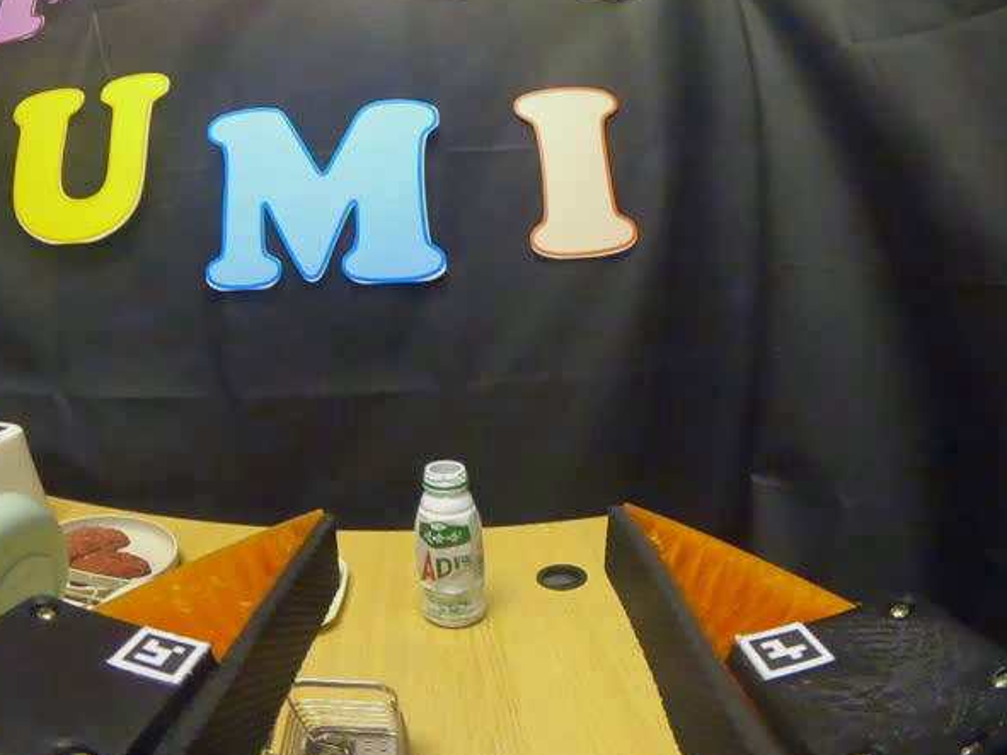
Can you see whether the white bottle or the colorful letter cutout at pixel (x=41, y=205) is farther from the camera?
colorful letter cutout
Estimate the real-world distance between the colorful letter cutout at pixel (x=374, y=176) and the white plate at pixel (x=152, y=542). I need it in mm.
640
